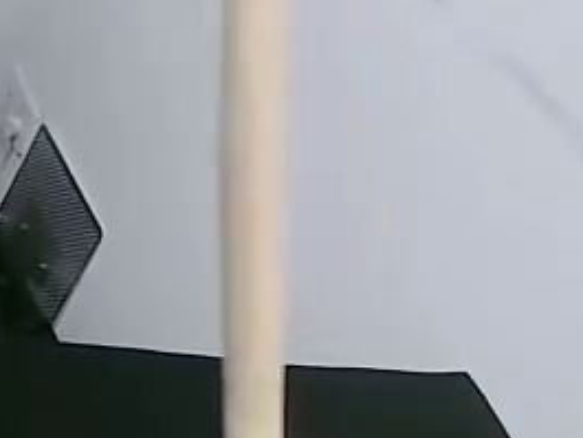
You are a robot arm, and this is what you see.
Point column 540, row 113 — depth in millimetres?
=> 896 mm.
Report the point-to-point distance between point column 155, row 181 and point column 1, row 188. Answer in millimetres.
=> 483 mm.
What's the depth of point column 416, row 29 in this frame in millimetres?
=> 1021 mm.
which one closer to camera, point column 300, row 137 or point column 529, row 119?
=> Point column 529, row 119.
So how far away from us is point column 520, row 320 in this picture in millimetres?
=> 886 mm.
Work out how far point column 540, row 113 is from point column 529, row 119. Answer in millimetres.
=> 12 mm.
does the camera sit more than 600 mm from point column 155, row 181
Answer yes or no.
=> Yes.
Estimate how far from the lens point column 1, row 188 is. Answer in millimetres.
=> 1701 mm.
